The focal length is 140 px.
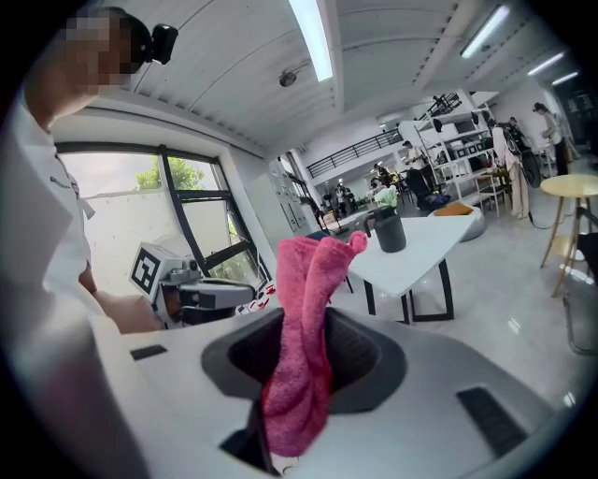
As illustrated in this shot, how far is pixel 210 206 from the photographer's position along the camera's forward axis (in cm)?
171.8

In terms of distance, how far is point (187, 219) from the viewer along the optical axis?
132.0 centimetres

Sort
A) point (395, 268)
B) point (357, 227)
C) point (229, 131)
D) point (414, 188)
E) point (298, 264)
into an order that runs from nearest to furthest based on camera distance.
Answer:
point (298, 264) < point (395, 268) < point (229, 131) < point (414, 188) < point (357, 227)

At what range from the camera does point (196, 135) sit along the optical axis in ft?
4.238

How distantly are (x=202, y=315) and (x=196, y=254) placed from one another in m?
1.438

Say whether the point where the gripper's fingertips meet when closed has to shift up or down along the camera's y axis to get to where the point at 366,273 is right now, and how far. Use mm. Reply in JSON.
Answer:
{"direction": "down", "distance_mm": 101}

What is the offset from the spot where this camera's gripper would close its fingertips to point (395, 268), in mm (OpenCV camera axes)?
(369, 71, 390)

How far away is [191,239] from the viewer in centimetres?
123.1

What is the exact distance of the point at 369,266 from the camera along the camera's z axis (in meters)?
0.618

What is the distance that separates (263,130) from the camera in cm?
224.5

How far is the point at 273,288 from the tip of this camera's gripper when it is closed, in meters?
1.544

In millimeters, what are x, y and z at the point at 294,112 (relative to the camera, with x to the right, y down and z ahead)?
(-173, -2266, 2061)

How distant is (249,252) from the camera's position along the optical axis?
2.159 m

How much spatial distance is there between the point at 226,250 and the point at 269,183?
104.1 centimetres

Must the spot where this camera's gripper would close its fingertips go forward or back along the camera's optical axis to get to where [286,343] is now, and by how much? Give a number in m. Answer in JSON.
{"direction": "back", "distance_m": 0.020}

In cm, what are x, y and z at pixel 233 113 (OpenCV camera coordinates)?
(-104.2, -181.5, 153.4)

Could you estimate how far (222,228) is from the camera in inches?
74.35

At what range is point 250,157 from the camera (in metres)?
2.415

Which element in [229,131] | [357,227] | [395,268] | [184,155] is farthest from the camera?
[357,227]

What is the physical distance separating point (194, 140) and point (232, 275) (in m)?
1.897

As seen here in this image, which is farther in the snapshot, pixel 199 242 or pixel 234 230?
pixel 234 230

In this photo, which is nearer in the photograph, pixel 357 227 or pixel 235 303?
pixel 235 303

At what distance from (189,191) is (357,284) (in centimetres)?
237.6

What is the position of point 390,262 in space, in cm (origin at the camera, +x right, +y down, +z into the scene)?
(37.6, 10.9, 55.9)

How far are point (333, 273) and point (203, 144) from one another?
2370 millimetres

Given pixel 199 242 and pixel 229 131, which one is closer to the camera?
pixel 199 242

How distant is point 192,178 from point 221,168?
55.3 cm
